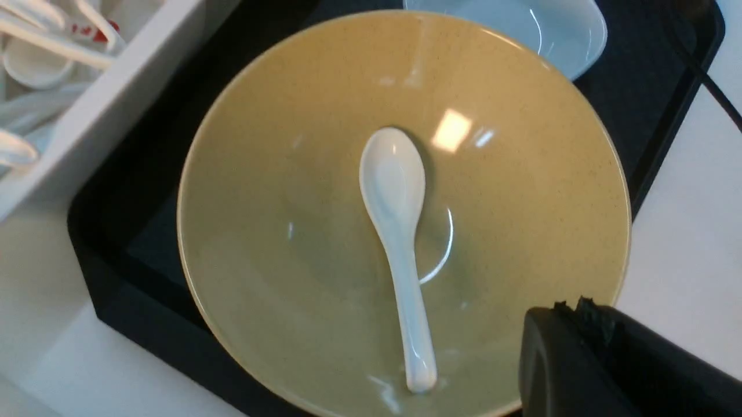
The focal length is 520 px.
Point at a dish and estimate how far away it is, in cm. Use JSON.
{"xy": [522, 242], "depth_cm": 29.3}
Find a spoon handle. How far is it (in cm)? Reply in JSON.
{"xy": [421, 369], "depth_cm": 25.4}
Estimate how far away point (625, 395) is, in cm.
8.5
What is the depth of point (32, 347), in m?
0.31
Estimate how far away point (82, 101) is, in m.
0.26
